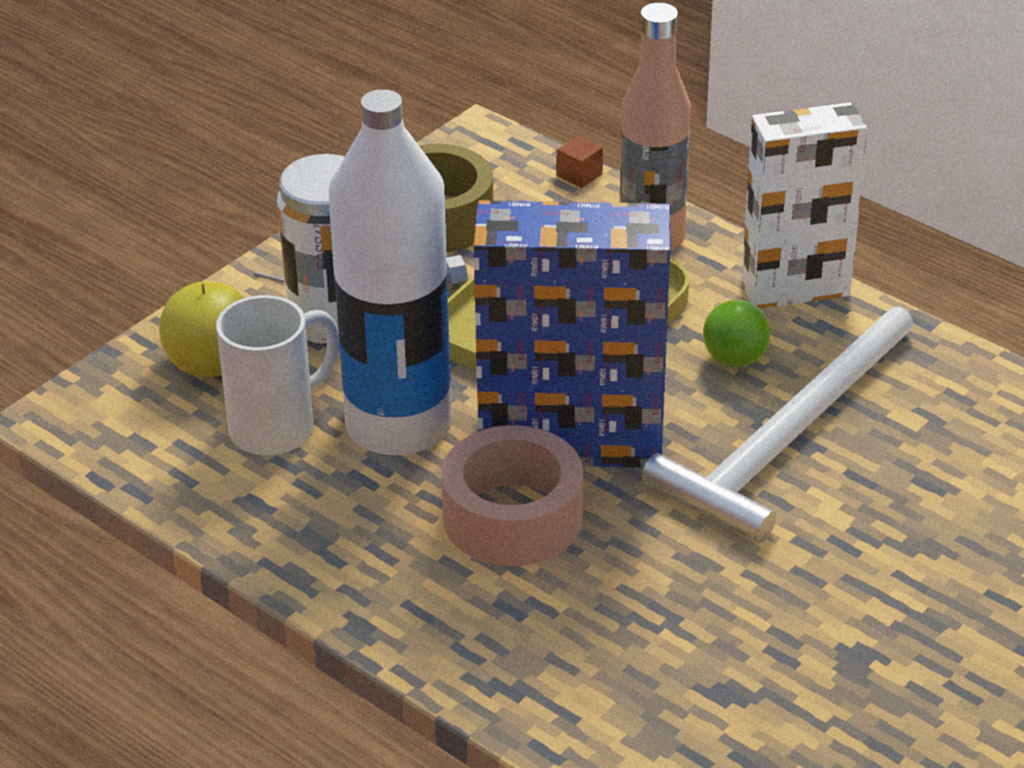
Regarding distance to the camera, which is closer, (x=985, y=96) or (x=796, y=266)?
(x=796, y=266)

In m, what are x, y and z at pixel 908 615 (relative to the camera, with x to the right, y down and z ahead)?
(0.297, 0.173, 1.787)

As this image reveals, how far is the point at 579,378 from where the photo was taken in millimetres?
1860

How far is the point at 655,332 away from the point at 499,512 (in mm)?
182

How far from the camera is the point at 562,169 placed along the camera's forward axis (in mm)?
2220

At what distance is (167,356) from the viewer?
1995 mm

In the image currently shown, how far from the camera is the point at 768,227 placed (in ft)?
6.622

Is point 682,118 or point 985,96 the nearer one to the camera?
point 682,118

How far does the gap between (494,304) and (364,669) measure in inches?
11.56

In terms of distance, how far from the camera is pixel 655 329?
1.825 metres

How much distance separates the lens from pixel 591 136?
394.0 centimetres

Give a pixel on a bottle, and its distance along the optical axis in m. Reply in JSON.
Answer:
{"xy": [657, 124], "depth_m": 2.049}

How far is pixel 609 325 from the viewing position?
1825mm

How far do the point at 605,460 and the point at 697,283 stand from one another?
0.258 m

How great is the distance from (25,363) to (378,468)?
1.694 metres

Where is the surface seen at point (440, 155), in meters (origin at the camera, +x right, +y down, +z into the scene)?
(-0.065, -0.209, 2.181)

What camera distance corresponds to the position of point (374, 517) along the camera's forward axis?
1.875 m

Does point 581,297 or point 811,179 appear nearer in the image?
point 581,297
